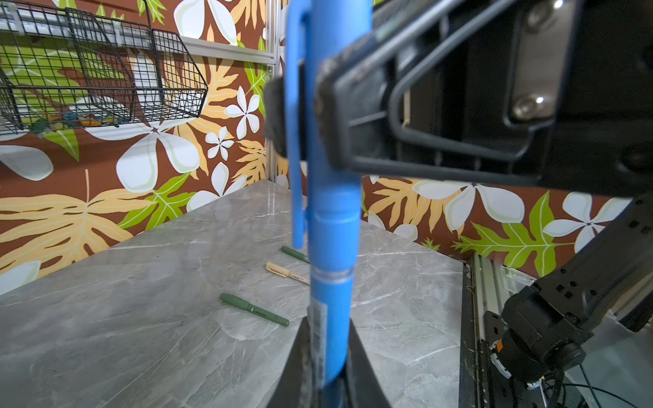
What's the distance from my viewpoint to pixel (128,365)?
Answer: 32.4 cm
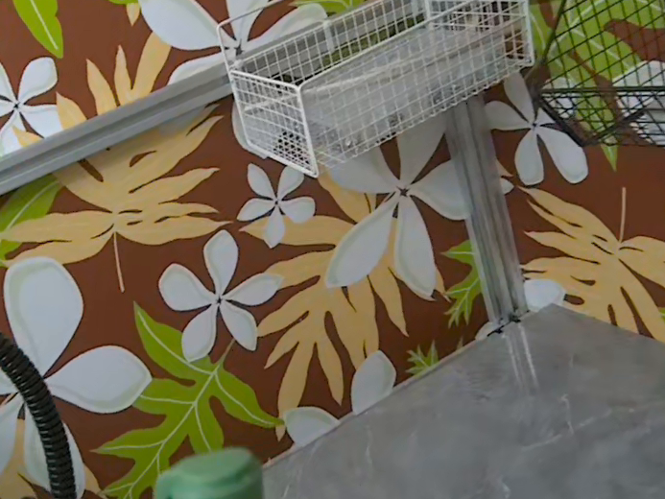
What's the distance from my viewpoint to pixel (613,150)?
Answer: 72.4 cm
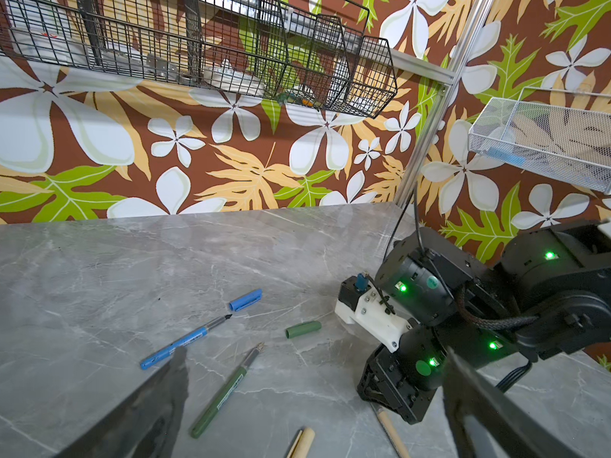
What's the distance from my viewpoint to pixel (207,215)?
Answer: 60.2 cm
